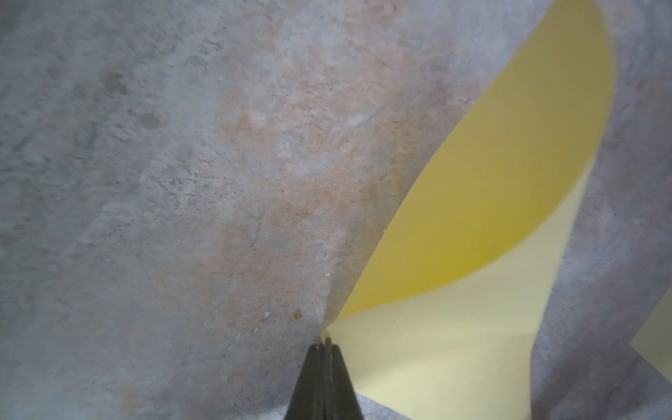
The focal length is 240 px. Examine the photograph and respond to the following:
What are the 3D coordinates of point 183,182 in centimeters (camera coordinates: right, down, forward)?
(-4.6, -1.1, 7.5)

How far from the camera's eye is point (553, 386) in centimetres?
11.5

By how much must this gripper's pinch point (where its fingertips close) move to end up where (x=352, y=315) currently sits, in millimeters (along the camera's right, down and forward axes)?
(10, -16, -7)

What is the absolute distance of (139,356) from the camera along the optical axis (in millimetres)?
80

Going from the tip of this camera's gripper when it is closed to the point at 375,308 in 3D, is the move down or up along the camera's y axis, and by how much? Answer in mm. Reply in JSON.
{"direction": "up", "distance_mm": 18}

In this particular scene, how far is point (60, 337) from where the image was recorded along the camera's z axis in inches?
2.95

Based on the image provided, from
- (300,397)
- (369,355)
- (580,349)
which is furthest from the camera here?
(580,349)

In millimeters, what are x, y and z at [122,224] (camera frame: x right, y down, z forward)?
(-64, 2, 74)

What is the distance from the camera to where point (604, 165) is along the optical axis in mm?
100

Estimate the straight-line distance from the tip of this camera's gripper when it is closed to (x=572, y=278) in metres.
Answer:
0.114

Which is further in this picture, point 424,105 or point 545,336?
point 545,336

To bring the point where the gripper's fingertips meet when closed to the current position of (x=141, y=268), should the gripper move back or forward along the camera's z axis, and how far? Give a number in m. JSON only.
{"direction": "back", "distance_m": 0.019}

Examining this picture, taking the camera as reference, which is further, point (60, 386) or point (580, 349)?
point (580, 349)

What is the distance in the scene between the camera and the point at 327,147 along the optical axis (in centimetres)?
8.0

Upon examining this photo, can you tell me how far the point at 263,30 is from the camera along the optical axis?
7.3 centimetres

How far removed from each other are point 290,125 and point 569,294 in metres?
0.142

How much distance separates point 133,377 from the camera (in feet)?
0.263

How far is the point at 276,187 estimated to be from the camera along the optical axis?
79 mm

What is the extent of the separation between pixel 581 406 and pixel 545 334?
4.5 cm

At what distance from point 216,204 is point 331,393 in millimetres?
64

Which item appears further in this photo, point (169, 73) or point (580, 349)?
point (580, 349)

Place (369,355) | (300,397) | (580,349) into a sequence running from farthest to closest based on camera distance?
(580,349), (369,355), (300,397)

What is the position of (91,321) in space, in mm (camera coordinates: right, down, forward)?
(-77, 31, 76)

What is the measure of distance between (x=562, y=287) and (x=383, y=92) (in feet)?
0.375

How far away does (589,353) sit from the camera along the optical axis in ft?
0.373

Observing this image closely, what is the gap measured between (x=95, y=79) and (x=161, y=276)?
58mm

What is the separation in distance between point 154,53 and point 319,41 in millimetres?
49
